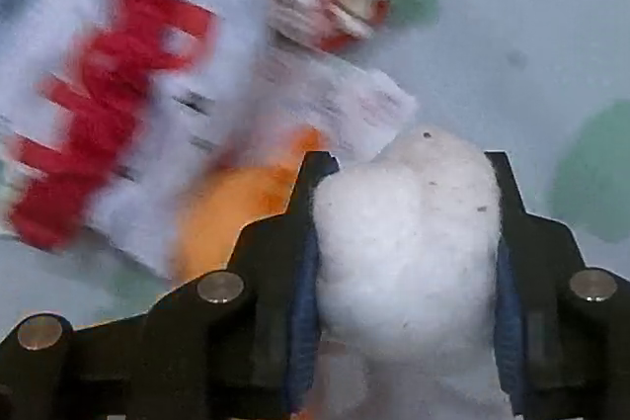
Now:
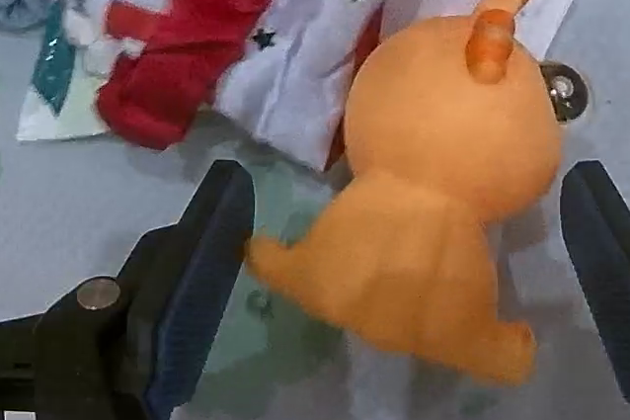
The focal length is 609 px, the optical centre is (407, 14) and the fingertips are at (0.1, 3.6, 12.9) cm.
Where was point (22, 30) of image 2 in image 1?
out of view
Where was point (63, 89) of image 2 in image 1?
out of view
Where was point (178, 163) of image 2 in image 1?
[73, 262]
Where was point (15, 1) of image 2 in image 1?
out of view
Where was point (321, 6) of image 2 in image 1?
[175, 152]
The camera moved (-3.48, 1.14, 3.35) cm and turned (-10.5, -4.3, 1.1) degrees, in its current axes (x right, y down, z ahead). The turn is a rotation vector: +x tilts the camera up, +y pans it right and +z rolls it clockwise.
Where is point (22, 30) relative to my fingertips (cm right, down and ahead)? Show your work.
Match in image 1: out of view, so can't triangulate
Depth by eye ≈ 18.7 cm
Right of the camera ≈ -13.8 cm
Down from the camera ≈ 0.6 cm
From the fingertips = (right, down, depth) - fingertips = (-13.8, 0.6, 18.7) - (0.1, 3.6, 12.9) = (-13.9, -3.0, 5.8) cm
Would the fingertips close on that exact spot? no
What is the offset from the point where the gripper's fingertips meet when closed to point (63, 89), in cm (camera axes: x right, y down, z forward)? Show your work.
Match in image 1: out of view, so can't triangulate
Depth by eye ≈ 16.2 cm
Right of the camera ≈ -10.4 cm
Down from the camera ≈ 2.3 cm
From the fingertips = (right, down, depth) - fingertips = (-10.4, 2.3, 16.2) - (0.1, 3.6, 12.9) = (-10.5, -1.3, 3.3) cm
Would the fingertips close on that exact spot? no
